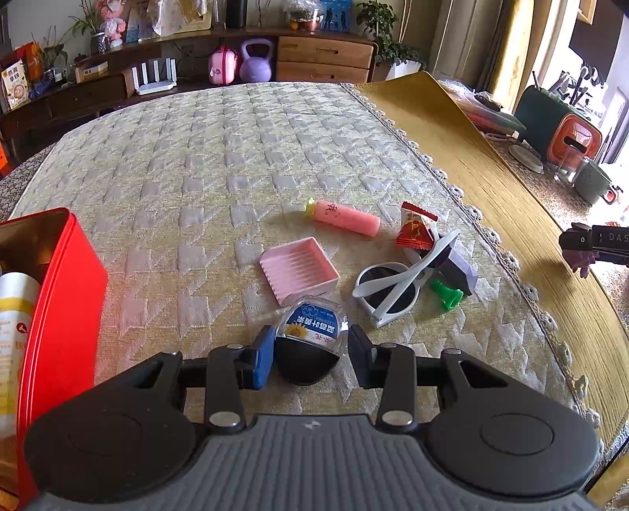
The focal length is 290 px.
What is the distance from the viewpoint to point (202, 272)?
0.646 ft

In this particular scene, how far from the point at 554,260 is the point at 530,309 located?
4.27 inches

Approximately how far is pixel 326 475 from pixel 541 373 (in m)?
0.219

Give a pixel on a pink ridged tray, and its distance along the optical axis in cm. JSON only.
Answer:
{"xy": [298, 269], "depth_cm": 20.4}

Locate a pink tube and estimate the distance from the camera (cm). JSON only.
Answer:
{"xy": [346, 216], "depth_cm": 22.9}

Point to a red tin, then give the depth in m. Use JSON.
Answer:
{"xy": [63, 291], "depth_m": 0.119}

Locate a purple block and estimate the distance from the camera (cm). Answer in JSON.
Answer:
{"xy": [462, 269], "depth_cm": 20.2}

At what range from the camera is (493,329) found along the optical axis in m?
0.189

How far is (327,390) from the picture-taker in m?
0.154

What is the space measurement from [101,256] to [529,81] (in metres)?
1.906

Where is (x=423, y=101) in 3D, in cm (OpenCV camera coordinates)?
(21.1, -30.3, 46.6)

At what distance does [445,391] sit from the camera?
7.8cm

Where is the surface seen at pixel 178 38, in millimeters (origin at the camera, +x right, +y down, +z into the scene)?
(-702, -1183, 1100)

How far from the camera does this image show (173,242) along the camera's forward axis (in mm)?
211

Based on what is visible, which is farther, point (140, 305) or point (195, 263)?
point (195, 263)

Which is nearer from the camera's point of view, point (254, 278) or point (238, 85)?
point (254, 278)

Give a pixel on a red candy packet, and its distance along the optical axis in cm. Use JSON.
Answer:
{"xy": [414, 232], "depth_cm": 21.5}

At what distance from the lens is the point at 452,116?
43.7cm

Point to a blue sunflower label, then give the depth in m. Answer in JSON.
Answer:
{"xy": [312, 332], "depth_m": 0.138}

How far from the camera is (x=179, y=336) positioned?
165 millimetres

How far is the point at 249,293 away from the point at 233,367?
0.357ft

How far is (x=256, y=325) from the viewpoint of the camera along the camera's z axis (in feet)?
0.578

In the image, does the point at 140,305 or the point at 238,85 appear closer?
the point at 140,305
